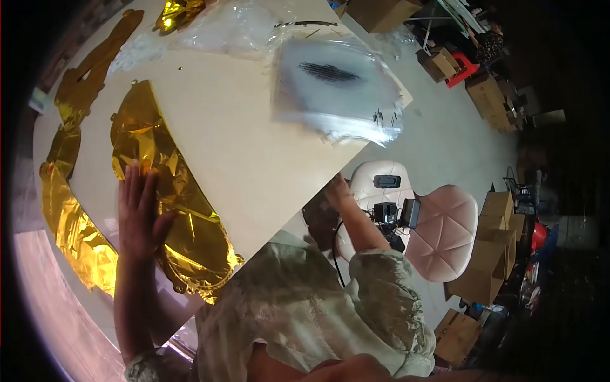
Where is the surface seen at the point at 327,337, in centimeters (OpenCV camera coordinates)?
(2.0, 16.4, 19.9)

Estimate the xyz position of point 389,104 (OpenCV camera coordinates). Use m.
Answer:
(0.165, -0.208, 0.353)

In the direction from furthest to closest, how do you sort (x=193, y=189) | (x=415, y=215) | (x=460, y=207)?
(x=415, y=215) → (x=460, y=207) → (x=193, y=189)

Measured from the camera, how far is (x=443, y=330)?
1.491 m

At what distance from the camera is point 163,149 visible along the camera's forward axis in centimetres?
24.2

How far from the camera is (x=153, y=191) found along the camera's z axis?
23.6cm

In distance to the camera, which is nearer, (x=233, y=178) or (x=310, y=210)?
(x=233, y=178)

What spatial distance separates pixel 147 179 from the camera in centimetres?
22.9

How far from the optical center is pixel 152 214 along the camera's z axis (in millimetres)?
232

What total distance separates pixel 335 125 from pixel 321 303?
11.29 inches

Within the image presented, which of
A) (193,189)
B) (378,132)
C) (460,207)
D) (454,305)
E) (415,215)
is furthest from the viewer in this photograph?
(454,305)

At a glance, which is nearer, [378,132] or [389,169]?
[378,132]

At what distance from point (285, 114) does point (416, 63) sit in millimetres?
2117

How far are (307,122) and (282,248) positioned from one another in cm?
32.9

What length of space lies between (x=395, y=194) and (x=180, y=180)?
0.784 m

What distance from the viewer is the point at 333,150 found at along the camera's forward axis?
0.337 meters

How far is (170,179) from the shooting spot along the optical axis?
249 millimetres

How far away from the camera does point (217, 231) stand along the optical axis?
0.904 feet

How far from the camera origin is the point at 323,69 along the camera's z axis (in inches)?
12.41

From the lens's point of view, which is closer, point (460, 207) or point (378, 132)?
point (378, 132)

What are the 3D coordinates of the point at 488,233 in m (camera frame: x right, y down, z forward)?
(2.192, 0.371, 1.653)

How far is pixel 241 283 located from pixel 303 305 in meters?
0.181

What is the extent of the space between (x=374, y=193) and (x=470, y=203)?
431mm
